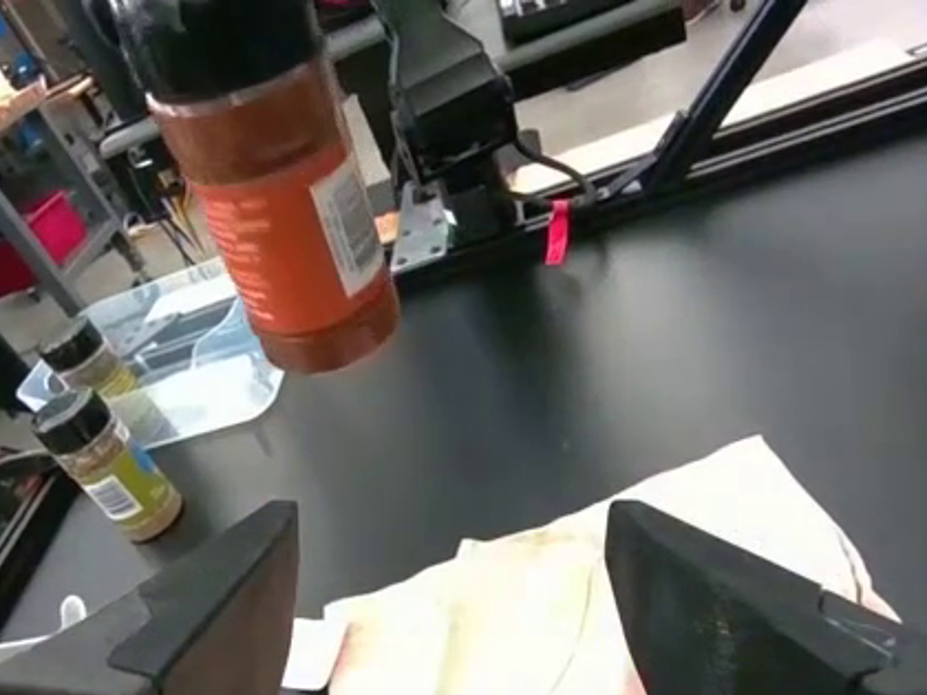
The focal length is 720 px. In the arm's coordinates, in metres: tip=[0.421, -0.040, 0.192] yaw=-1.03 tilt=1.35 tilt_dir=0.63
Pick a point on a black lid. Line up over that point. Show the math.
Black lid: pixel (210, 47)
Spot straight below the gripper: below the image
Error right in the image ~ -0.026 m
Error up in the image ~ 0.089 m
Image right, in the arm's axes = (cos(yaw), sin(yaw)) = (cos(-1.03), sin(-1.03)) = (0.515, -0.857)
Image up, in the arm's axes = (-sin(yaw), cos(yaw)) = (0.857, 0.515)
Move = error right * image right + error up * image up = -0.026 * (0.515, -0.857) + 0.089 * (0.857, 0.515) = (0.063, 0.068) m
New position = tip + move = (0.421, -0.040) + (0.063, 0.068) = (0.484, 0.028) m
Distance to move = sqrt(0.063**2 + 0.068**2) = 0.093 m
Already lined up (within 0.02 m)? 0.093 >= 0.02, so no
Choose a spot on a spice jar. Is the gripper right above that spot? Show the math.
Spice jar: pixel (82, 433)
Spot straight below the gripper: below the image
Error right in the image ~ -0.248 m
Error up in the image ~ 0.269 m
Image right, in the arm's axes = (cos(yaw), sin(yaw)) = (cos(-1.03), sin(-1.03)) = (0.515, -0.857)
Image up, in the arm's axes = (-sin(yaw), cos(yaw)) = (0.857, 0.515)
Move = error right * image right + error up * image up = -0.248 * (0.515, -0.857) + 0.269 * (0.857, 0.515) = (0.103, 0.351) m
New position = tip + move = (0.421, -0.040) + (0.103, 0.351) = (0.524, 0.311) m
Distance to move = sqrt(0.103**2 + 0.351**2) = 0.366 m
Lined up (within 0.02 m)? 0.366 >= 0.02, so no
